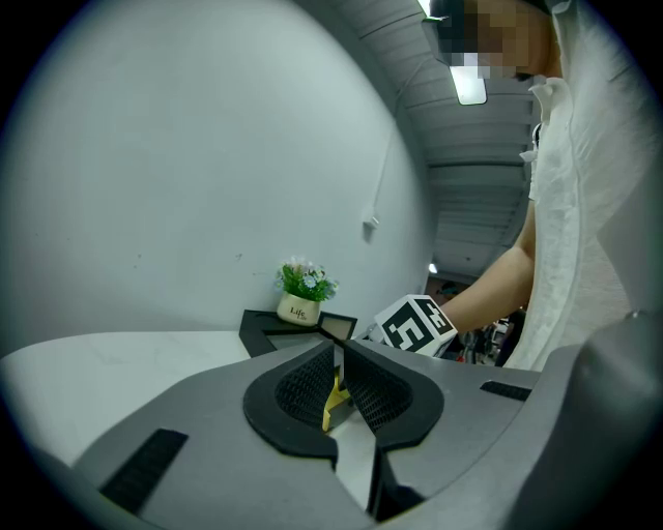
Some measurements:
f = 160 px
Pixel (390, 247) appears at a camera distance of 1.039 meters.
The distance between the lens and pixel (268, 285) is 0.469 meters.
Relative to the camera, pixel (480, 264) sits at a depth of 3.374 meters.
